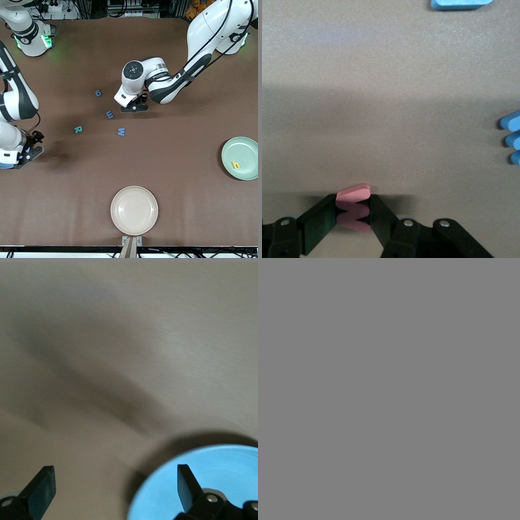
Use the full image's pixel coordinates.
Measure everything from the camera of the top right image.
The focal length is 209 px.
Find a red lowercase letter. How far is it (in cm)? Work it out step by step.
Location: (352, 207)
Opposite edges: (352, 186), (352, 229)
Size in pixels = 229 − 186 = 43 px
Actual size ≈ 3.1 cm
Distance = focal length × actual size / size in pixels = 209 × 3.1 / 43 = 15.1 cm
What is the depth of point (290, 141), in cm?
13.8
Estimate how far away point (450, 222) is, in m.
0.105
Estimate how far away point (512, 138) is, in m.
0.134
